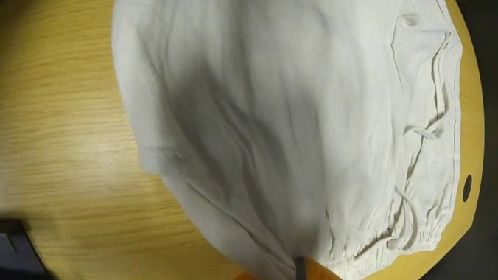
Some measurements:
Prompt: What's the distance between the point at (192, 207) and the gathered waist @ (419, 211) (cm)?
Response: 21.9

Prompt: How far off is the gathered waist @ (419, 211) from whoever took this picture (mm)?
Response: 183

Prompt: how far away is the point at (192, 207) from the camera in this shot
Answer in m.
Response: 0.111

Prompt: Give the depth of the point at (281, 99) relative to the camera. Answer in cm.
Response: 12.9

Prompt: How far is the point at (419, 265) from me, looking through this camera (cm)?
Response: 22.5

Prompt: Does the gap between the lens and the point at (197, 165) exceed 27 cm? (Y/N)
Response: N.

